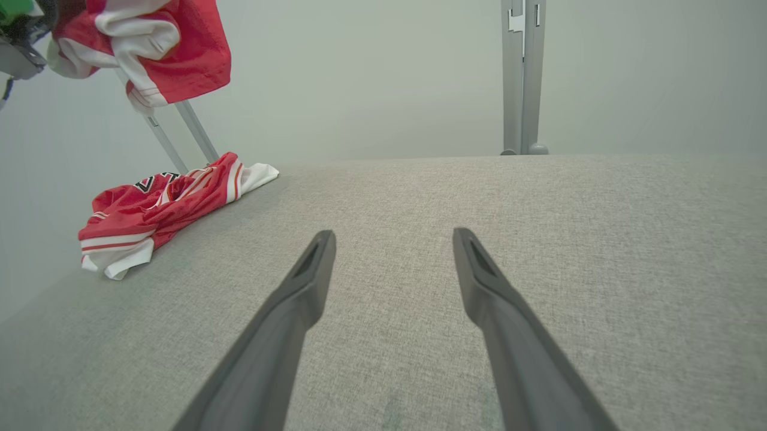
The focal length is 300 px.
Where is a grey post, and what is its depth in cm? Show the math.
Location: (516, 76)
Edge pixels: (502, 77), (541, 77)
Size in the image = 541 - 502 = 39 px
True size ≈ 7.3 cm
Distance from the camera = focal length · true size / size in the image = 300 · 7.3 / 39 = 56.2 cm
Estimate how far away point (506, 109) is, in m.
0.62
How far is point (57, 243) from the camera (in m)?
0.72
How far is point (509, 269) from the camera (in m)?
0.21
